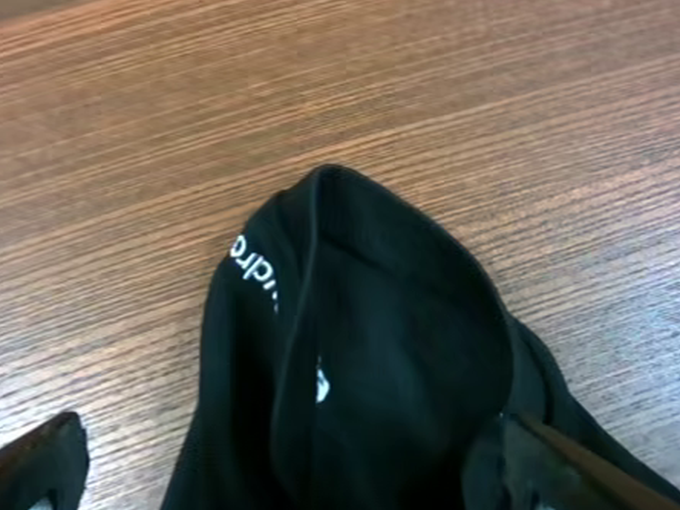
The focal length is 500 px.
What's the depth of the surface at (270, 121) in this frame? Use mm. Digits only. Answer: 181
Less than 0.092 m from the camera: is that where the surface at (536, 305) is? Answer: no
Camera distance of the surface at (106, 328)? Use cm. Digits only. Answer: 15.5
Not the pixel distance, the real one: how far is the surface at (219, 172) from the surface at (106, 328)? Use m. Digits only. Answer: 0.065
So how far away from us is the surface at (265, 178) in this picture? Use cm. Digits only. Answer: 17.4
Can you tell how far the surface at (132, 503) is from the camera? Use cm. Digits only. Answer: 14.0
